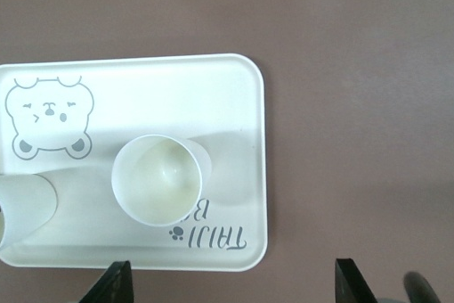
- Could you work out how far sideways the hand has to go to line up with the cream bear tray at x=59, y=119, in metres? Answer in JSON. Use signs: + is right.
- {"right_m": -0.20}
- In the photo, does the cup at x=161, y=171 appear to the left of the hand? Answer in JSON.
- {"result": true}
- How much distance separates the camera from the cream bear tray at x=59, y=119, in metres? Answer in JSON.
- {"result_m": 0.37}
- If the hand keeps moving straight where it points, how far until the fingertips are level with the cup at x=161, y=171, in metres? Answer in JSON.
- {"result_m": 0.20}
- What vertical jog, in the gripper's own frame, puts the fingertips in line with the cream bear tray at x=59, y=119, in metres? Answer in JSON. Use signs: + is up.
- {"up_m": 0.06}
